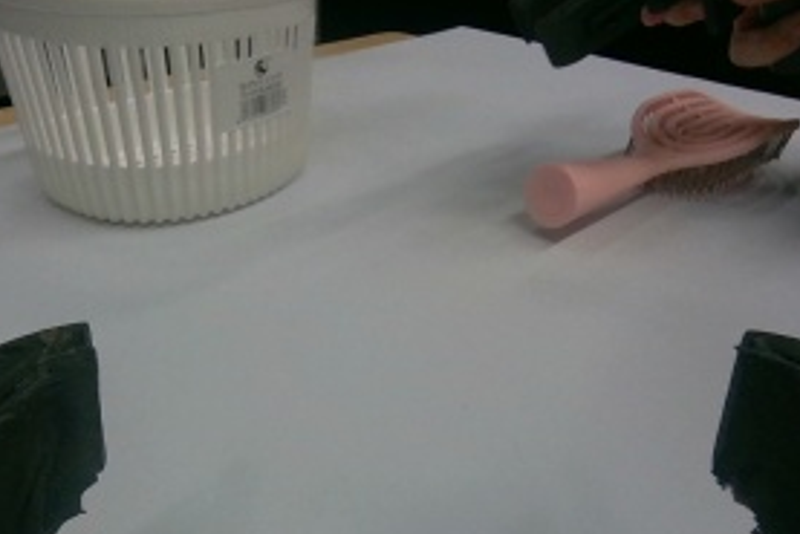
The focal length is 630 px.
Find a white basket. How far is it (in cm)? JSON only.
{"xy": [157, 67], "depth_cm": 25.6}
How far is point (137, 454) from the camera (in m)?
0.189
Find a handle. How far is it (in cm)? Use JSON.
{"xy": [573, 189], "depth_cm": 29.6}
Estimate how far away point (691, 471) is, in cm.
19.4
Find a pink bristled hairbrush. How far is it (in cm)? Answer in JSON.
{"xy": [700, 145], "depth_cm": 35.4}
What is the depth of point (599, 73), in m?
0.578
